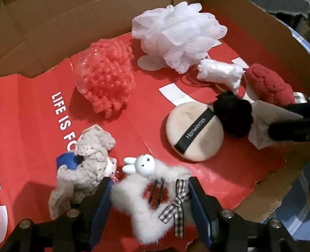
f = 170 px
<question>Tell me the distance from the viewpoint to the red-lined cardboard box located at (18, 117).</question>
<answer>Approx. 14.4 cm.</answer>
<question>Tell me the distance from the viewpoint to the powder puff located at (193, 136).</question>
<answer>Approx. 14.1 cm.</answer>
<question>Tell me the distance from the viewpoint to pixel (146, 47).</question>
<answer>Approx. 17.1 cm.</answer>
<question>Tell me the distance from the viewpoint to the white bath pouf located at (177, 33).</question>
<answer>Approx. 14.7 cm.</answer>
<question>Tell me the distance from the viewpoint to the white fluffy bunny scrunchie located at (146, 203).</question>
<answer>Approx. 10.0 cm.</answer>
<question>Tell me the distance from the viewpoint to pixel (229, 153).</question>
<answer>Approx. 14.8 cm.</answer>
